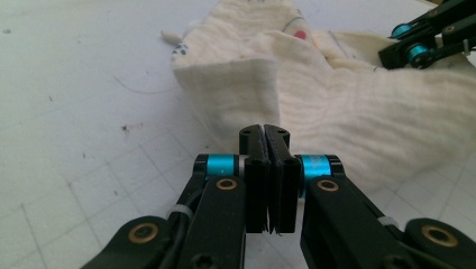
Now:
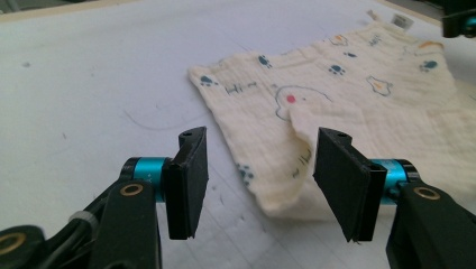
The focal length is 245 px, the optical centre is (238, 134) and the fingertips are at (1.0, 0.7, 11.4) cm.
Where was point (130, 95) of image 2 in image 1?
[120, 61]
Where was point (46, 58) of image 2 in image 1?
[29, 26]
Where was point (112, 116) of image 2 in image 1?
[101, 80]
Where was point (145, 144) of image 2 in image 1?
[136, 106]
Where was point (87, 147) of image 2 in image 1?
[75, 109]
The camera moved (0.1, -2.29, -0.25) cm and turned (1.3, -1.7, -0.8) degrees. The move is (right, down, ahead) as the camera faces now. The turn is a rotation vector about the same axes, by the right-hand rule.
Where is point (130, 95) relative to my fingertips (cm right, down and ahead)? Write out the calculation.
In image 1: (120, 61)
Lens distortion: small
Corrected for the turn = (120, 61) rotated by (-1.3, 1.7, 0.8) degrees = (131, 66)
Shift in y = 66 - 95 = -29 px
Pixels from centre = 66 - 134 = -68 px
Depth = (focal length × move down - pixels from centre × move ahead) / shift = (245 × (-2.29) - (-68) × (-0.25)) / (-29) = (-561.05 - 17) / (-29) = -578.05 / (-29) = 19.9 cm
Right of the camera = (x - centre x) × depth / focal length = (130 - 238) × 19.9 / 245 = -8.8 cm
Down from the camera = (y - centre y) × depth / focal length = (95 - 134) × 19.9 / 245 = -3.2 cm
Offset = (right, down, depth) - fingertips = (-8.8, -3.2, 19.9) - (1.0, 0.7, 11.4) = (-9.8, -3.9, 8.5) cm
Is that point where the fingertips would close? no
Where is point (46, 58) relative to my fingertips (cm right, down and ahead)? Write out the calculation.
In image 1: (29, 26)
Lens distortion: small
Corrected for the turn = (29, 26) rotated by (-1.3, 1.7, 0.8) degrees = (45, 32)
Shift in y = 32 - 58 = -26 px
Pixels from centre = 32 - 134 = -102 px
Depth = (focal length × move down - pixels from centre × move ahead) / shift = (245 × (-2.29) - (-102) × (-0.25)) / (-26) = (-561.05 - 25.5) / (-26) = -586.55 / (-26) = 22.6 cm
Right of the camera ≈ -18.0 cm
Down from the camera ≈ -7.1 cm
Offset = (right, down, depth) - fingertips = (-18.0, -7.1, 22.6) - (1.0, 0.7, 11.4) = (-19.0, -7.8, 11.2) cm
Is that point where the fingertips would close? no
